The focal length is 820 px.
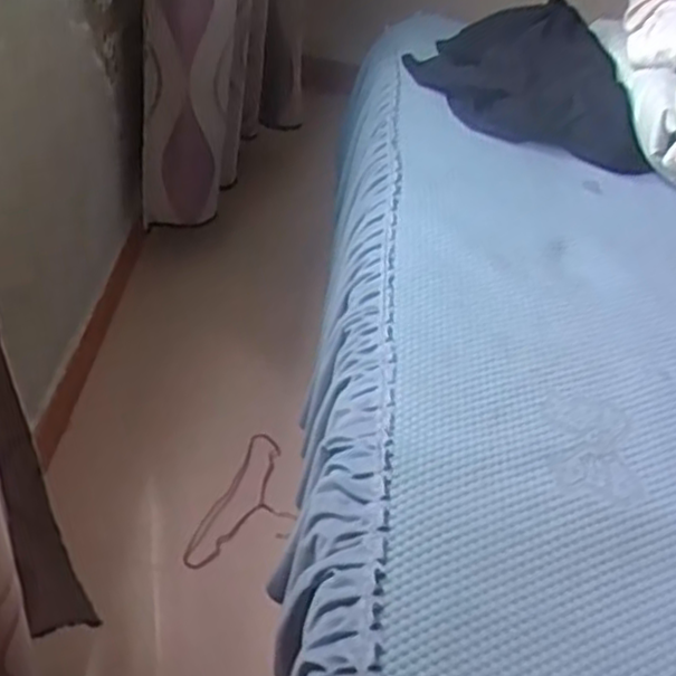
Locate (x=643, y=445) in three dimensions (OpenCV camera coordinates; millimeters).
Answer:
(310, 109, 832)

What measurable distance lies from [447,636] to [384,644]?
0.176 ft

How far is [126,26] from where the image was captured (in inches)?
51.95

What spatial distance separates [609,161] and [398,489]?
0.667 meters

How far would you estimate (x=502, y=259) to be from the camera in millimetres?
1022

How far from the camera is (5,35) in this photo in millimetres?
959

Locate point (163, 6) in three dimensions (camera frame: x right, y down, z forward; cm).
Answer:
(-27.6, -52.5, 129.8)

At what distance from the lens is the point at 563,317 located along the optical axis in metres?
0.957

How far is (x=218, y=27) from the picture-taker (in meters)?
1.347

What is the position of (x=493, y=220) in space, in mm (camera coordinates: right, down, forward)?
(205, -155, 1078)

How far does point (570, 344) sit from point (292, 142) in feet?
3.424

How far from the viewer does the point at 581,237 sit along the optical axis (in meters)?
1.059

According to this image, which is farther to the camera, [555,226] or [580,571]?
[555,226]

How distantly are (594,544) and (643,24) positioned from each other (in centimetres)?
91.8

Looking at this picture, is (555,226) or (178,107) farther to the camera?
(178,107)

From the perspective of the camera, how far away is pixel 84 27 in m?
1.178

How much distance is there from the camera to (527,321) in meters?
0.947

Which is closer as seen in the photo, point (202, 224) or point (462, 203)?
point (462, 203)

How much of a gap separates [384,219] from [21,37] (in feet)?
1.643

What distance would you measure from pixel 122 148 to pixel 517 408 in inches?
35.70

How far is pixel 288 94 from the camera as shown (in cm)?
179.7

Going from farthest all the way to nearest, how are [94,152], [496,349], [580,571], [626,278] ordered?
[94,152] > [626,278] > [496,349] > [580,571]

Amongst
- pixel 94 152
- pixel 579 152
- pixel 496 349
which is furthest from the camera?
pixel 94 152
